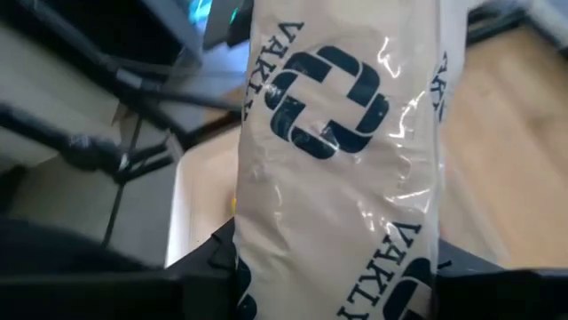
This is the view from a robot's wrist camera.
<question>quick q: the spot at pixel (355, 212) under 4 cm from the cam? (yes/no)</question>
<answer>No.</answer>
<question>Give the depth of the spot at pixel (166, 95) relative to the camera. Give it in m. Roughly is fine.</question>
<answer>0.58 m or so.</answer>
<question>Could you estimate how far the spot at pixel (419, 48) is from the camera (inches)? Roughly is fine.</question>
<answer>Approximately 3 in.</answer>
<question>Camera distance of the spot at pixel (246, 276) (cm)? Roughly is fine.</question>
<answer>6 cm, roughly.</answer>
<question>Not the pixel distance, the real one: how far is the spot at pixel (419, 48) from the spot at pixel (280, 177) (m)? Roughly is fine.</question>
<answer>Best guess: 0.05 m.</answer>
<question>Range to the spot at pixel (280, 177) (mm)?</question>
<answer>Looks like 67 mm.</answer>
